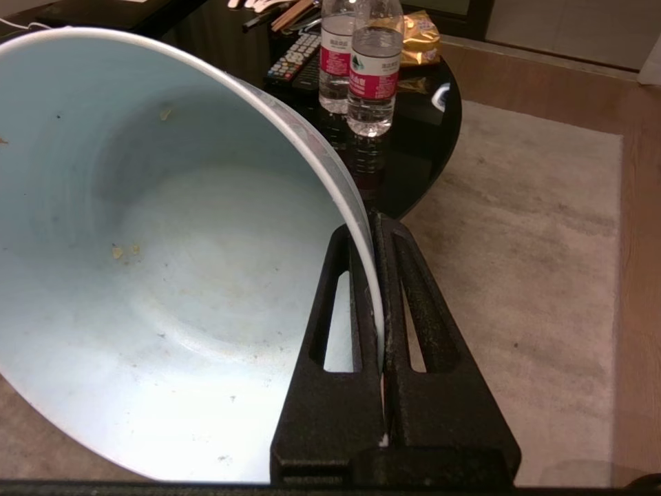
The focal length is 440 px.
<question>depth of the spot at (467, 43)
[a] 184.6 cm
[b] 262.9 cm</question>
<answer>[a]</answer>
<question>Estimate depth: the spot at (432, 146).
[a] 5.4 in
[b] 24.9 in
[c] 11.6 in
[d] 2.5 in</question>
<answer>[b]</answer>
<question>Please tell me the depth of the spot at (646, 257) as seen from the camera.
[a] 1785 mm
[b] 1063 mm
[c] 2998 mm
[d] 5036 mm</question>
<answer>[b]</answer>
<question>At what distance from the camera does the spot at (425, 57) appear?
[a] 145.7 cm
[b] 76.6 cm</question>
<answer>[b]</answer>
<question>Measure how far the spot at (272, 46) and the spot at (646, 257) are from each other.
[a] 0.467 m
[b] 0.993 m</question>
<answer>[b]</answer>
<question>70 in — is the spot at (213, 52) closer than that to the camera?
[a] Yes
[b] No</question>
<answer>[a]</answer>
